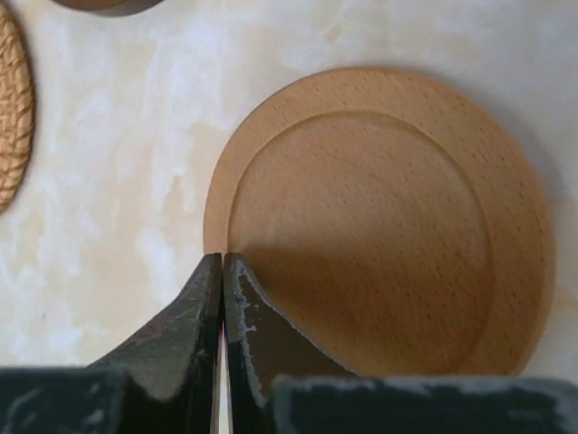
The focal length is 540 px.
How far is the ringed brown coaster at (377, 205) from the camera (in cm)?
12.5
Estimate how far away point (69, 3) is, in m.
0.181
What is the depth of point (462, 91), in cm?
11.9
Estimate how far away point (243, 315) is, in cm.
9.8
